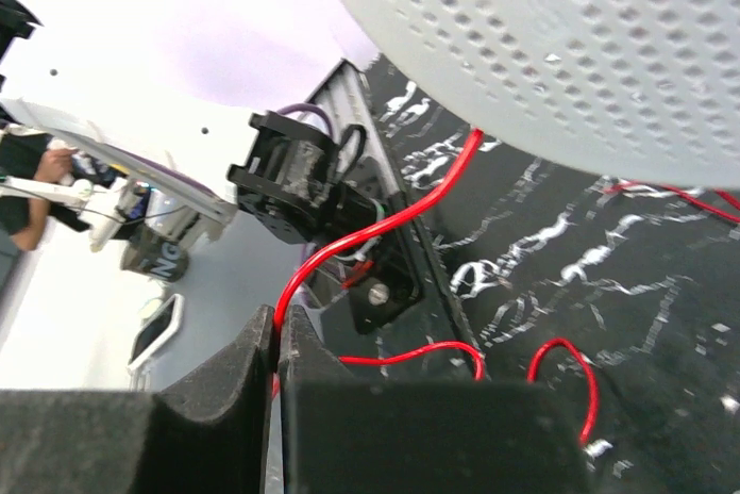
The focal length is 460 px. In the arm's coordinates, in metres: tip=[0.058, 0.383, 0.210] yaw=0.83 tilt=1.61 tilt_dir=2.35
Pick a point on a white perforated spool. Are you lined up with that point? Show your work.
White perforated spool: pixel (607, 82)
Where the gripper would land if lowered vertically: (563, 454)
Offset right in the image ≈ 0.104 m
Offset up in the image ≈ -0.010 m (measured parallel to the ground, though from here the point appears above the landing spot)
Image right, in the arm's axes = (cos(yaw), sin(yaw)) = (cos(0.83), sin(0.83)) = (0.675, 0.738)
Image up, in the arm's axes = (-sin(yaw), cos(yaw)) = (-0.738, 0.675)
Move = offset right × image right + offset up × image up = 0.104 × (0.675, 0.738) + (-0.010) × (-0.738, 0.675) = (0.078, 0.070) m
Target = tip + move = (0.058, 0.383) + (0.078, 0.070) = (0.136, 0.453) m
Distance to move = √(0.078² + 0.070²) = 0.105 m
Lined up (within 0.02 m)? 0.105 ≥ 0.02, so no
